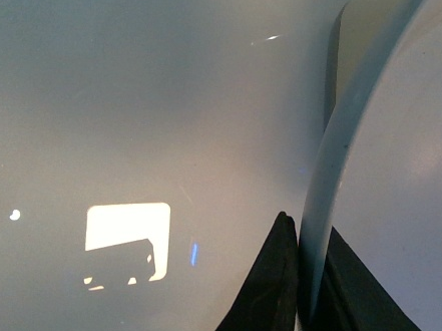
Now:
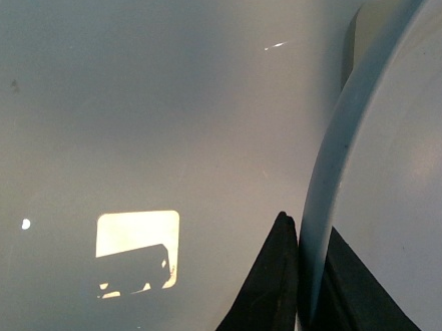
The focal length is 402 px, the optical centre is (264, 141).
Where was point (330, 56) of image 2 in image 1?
[316, 53]
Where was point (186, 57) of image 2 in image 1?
[171, 54]
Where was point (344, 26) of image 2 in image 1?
[331, 22]
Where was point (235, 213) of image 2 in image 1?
[220, 208]
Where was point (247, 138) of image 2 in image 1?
[232, 135]
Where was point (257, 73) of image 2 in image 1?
[242, 70]
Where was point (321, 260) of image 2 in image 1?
on the gripper
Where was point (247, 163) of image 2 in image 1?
[232, 160]
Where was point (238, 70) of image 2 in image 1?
[223, 67]
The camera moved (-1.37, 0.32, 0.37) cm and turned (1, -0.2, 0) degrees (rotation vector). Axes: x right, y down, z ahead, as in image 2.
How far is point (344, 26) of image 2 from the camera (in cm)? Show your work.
In image 1: (331, 22)
Lens distortion: small
Without the rotation = (331, 22) rotated by (-1, 0.2, 0) degrees = (332, 30)
Disparity in x = 332 - 344 = -12 px
Pixels from centre = 332 - 264 = 68 px
Depth = (focal length * move right - pixels from centre * move ahead) / disparity = (402 * (-1.37) - 68 * 0.37) / (-12) = (-550.74 - 25.16) / (-12) = -575.9 / (-12) = 48.0 cm
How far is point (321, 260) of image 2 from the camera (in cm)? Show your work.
In image 1: it moves with the camera, so can't triangulate
Estimated depth ≈ 8.0 cm
